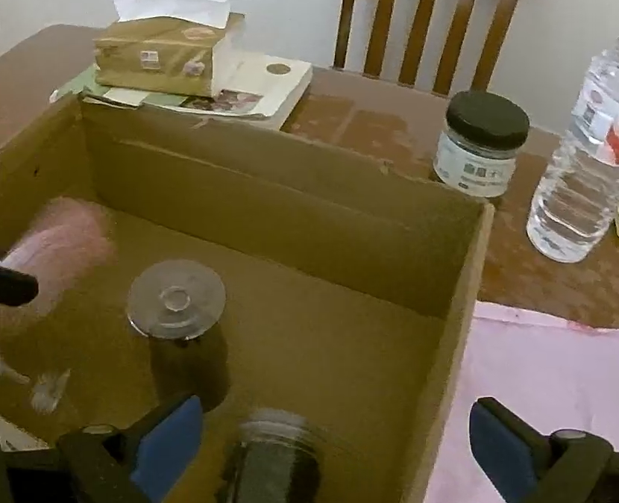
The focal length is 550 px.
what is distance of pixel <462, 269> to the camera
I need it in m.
0.333 m
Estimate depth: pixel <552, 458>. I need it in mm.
89 mm
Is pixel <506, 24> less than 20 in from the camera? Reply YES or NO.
NO
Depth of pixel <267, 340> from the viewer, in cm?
35.4 cm
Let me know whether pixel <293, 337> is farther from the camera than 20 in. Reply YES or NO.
NO
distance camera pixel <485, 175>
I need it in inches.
17.6 in
